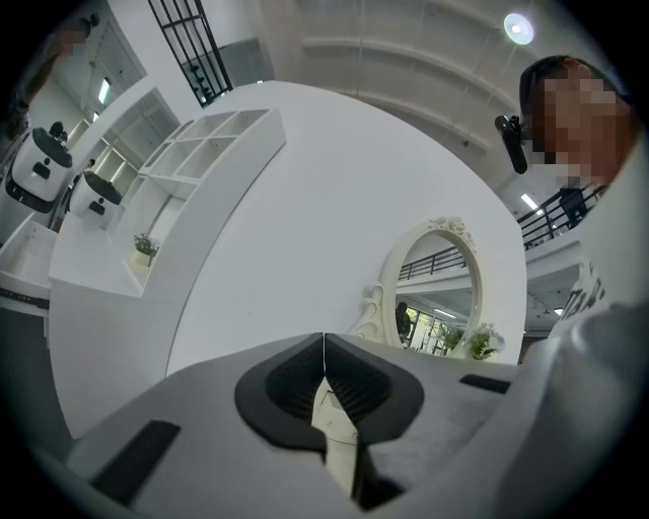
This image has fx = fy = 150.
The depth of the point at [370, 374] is six centimetres.
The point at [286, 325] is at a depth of fifty-six centimetres.
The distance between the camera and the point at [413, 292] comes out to fifty-four centimetres.
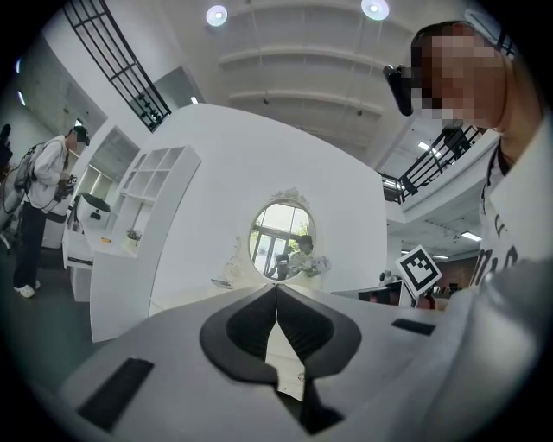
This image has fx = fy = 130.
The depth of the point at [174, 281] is eighty-eight centimetres.
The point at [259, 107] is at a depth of four hundred centimetres.
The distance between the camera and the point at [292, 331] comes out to eight centimetres.
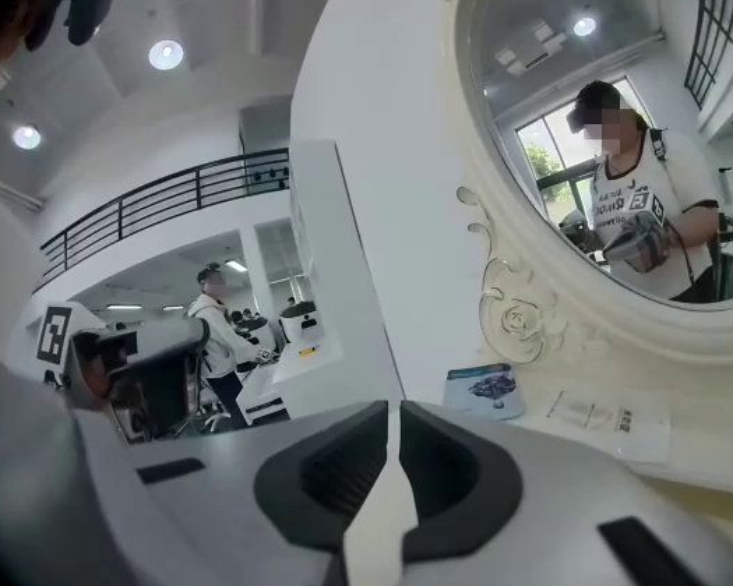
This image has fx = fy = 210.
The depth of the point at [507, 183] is twenty-two centimetres.
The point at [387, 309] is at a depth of ninety-eight centimetres.
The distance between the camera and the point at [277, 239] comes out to three hundred forty-two centimetres.
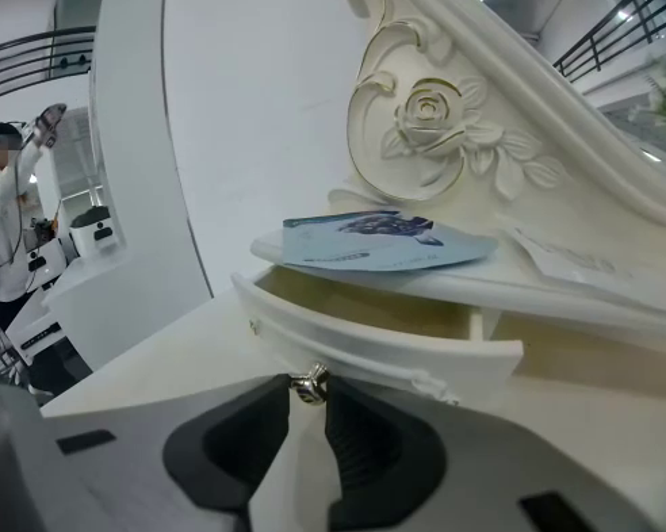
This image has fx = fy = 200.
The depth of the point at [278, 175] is thirty-six centimetres.
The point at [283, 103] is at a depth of twenty-nine centimetres.
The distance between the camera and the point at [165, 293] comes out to sixty-four centimetres.
